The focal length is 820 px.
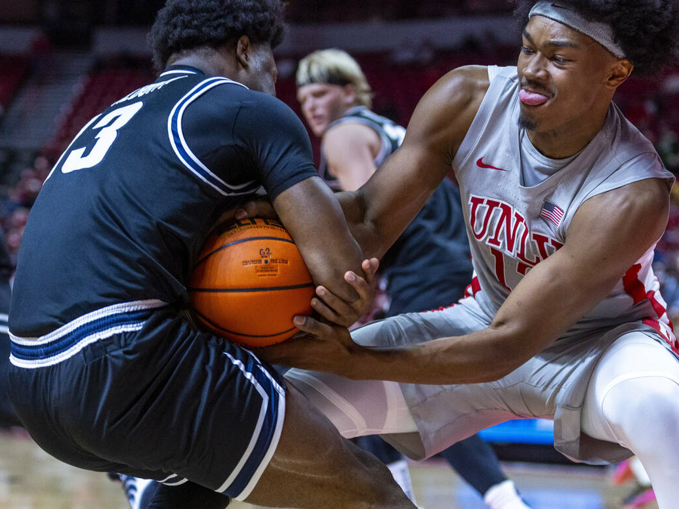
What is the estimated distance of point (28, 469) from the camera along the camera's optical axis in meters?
6.38

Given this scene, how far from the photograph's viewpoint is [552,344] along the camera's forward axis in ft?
9.02

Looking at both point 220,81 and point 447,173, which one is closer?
point 220,81

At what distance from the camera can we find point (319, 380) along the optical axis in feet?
8.79

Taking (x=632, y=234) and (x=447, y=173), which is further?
(x=447, y=173)

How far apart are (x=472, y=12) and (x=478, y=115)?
1851cm

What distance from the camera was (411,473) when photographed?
657 centimetres

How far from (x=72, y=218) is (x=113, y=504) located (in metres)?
3.21

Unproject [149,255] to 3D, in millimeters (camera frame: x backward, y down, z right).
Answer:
(-2054, 2, -471)

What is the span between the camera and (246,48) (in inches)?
98.9

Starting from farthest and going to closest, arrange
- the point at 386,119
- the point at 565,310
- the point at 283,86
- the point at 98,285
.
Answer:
the point at 283,86
the point at 386,119
the point at 565,310
the point at 98,285

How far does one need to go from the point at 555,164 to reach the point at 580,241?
335mm

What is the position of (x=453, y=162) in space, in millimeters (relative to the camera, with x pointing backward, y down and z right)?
(-2930, -329, 408)

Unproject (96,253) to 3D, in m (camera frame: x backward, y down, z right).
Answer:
(-2.07, 0.00, -0.60)

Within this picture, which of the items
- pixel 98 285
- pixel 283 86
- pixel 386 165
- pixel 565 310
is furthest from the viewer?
pixel 283 86

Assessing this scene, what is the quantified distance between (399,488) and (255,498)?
41 centimetres

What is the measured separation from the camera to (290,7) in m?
20.7

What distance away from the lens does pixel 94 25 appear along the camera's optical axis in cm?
2252

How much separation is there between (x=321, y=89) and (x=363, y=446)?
6.33ft

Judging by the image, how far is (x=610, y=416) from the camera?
2.31 meters

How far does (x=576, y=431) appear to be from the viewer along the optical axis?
2603 mm

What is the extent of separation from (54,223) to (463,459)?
7.62 ft

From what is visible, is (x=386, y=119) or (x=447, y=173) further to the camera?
(x=386, y=119)
